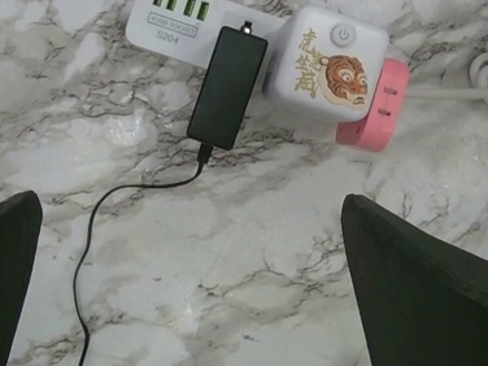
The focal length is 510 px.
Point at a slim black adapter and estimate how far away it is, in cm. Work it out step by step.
Location: (239, 51)
Edges: (205, 76), (251, 91)
Span in pixels = sqrt((251 - 205)**2 + (91 - 76)**2) = 48 px
Actual span ~ 2.9 cm
Depth = focal length * actual span / span in pixels = 510 * 2.9 / 48 = 30.8 cm
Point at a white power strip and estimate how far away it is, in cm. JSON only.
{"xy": [175, 21], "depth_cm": 34.6}
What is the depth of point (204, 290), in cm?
39.0
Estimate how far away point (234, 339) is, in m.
0.392
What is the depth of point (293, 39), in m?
0.286
